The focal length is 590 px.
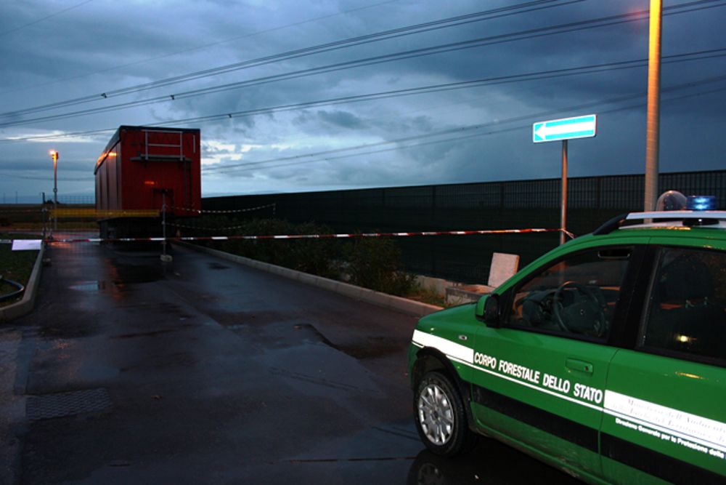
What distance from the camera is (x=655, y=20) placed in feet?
29.2

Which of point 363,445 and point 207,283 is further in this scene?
point 207,283

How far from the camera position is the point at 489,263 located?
13.8 metres

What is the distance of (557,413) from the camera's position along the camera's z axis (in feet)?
11.3

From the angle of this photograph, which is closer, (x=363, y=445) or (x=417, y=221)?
(x=363, y=445)

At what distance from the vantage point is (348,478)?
4.21m

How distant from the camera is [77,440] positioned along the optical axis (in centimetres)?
492

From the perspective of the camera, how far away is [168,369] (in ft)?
23.1

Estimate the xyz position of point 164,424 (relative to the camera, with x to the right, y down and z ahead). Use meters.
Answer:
(-1.77, 1.61, 5.27)

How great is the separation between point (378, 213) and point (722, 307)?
1692 centimetres

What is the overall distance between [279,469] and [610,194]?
31.1 ft

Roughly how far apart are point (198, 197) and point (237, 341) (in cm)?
1765

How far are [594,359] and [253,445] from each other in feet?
9.32

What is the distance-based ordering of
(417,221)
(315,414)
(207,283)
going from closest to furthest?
(315,414)
(207,283)
(417,221)

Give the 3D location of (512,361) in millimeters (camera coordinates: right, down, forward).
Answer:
(959, 761, 3807)

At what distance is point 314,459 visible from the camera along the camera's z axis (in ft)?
14.8

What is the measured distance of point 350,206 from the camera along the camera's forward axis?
72.3ft

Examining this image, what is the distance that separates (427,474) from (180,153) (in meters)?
21.7

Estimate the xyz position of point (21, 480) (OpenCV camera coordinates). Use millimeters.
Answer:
(-2422, 1683, 4199)

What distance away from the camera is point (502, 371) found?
3.89 meters

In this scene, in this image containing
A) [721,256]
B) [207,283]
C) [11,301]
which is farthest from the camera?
[207,283]

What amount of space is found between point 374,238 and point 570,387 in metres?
10.2

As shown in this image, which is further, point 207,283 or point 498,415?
point 207,283
